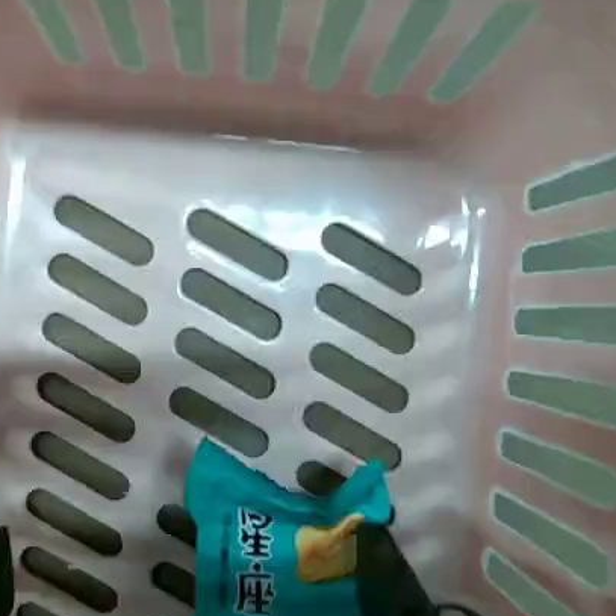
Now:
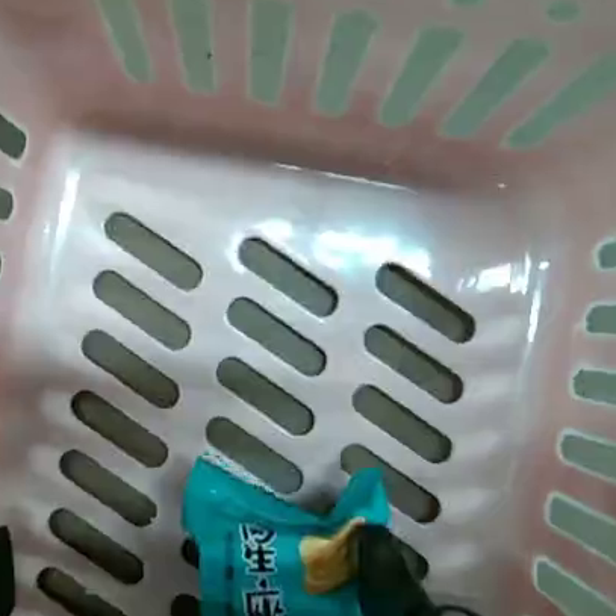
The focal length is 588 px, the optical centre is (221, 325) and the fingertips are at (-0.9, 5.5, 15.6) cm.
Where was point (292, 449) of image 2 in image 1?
[256, 413]
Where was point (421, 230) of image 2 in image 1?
[363, 190]
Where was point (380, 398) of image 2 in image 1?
[337, 355]
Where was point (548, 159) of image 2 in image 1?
[474, 110]
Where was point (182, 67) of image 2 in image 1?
[110, 45]
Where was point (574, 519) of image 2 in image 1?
[522, 450]
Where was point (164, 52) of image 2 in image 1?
[91, 32]
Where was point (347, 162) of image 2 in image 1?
[286, 128]
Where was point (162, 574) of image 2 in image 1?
[141, 544]
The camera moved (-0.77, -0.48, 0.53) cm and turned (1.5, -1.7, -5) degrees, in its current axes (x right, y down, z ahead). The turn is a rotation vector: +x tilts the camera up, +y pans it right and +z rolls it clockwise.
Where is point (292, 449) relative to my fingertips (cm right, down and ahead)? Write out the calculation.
In image 1: (256, 413)
Lens distortion: small
Without the rotation = (256, 413) rotated by (-1.5, 1.7, 5) degrees = (265, 432)
Parallax in x = 265 − 292 = -27 px
Pixels from centre = 265 − 221 = 44 px
Depth = (focal length × move right − pixels from centre × move ahead) / parallax = (588 × (-0.77) − 44 × 0.53) / (-27) = (-452.76 − 23.32) / (-27) = -476.08 / (-27) = 17.6 cm
Right of the camera = (x − centre x) × depth / focal length = (292 − 221) × 17.6 / 588 = 2.1 cm
Down from the camera = (y − centre y) × depth / focal length = (449 − 325) × 17.6 / 588 = 3.7 cm
Offset = (right, down, depth) − fingertips = (2.1, 3.7, 17.6) − (-0.9, 5.5, 15.6) = (3.0, -1.8, 2.0) cm
Between the fingers? no
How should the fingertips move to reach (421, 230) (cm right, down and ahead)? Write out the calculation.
In image 1: (363, 190)
Lens distortion: small
Without the rotation = (363, 190) rotated by (-1.5, 1.7, 5) degrees = (391, 219)
Parallax in x = 391 − 421 = -30 px
Pixels from centre = 391 − 221 = 170 px
Depth = (focal length × move right − pixels from centre × move ahead) / parallax = (588 × (-0.77) − 170 × 0.53) / (-30) = (-452.76 − 90.1) / (-30) = -542.86 / (-30) = 18.1 cm
Right of the camera = (x − centre x) × depth / focal length = (421 − 221) × 18.1 / 588 = 6.2 cm
Down from the camera = (y − centre y) × depth / focal length = (230 − 325) × 18.1 / 588 = -2.9 cm
Offset = (right, down, depth) − fingertips = (6.2, -2.9, 18.1) − (-0.9, 5.5, 15.6) = (7.1, -8.4, 2.5) cm
Between the fingers? no
